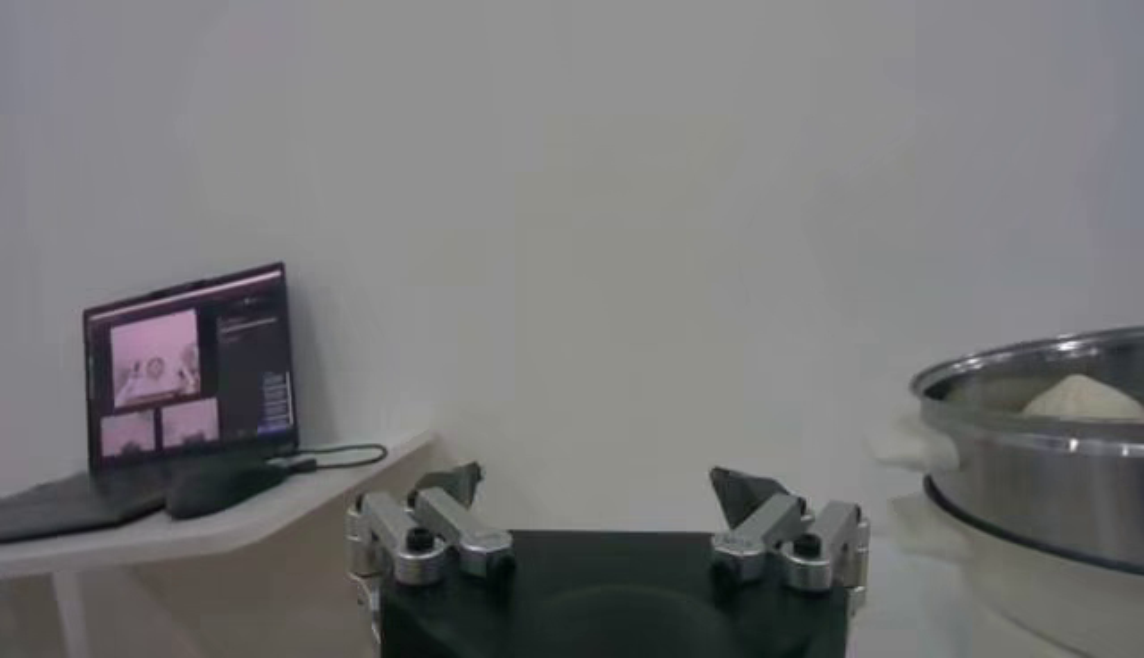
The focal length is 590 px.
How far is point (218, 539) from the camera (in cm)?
46.9
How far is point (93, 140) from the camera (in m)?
0.924
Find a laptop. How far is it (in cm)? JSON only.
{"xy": [188, 344], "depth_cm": 86.1}
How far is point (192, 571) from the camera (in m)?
0.899
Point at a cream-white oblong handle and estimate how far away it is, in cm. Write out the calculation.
Location: (907, 446)
Endpoints: (868, 436), (957, 451)
Apparent span = sqrt((957 - 868)^2 + (451 - 436)^2) = 90 px
Actual span: about 5.5 cm
Distance = focal length * actual span / apparent span = 590 * 5.5 / 90 = 36.1 cm
